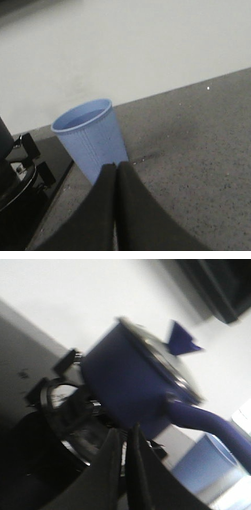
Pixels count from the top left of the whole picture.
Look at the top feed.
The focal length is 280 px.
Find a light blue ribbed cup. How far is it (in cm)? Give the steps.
Location: (92, 140)
Edge pixels: (69, 155), (117, 122)
Apparent span = √((117 − 69)² + (155 − 122)²) = 58 px
Physical span ≈ 7.0 cm
Depth = focal length × physical span / apparent span = 280 × 7.0 / 58 = 33.8 cm
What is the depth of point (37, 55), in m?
0.654
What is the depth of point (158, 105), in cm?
57.2
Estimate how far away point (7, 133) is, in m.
0.458
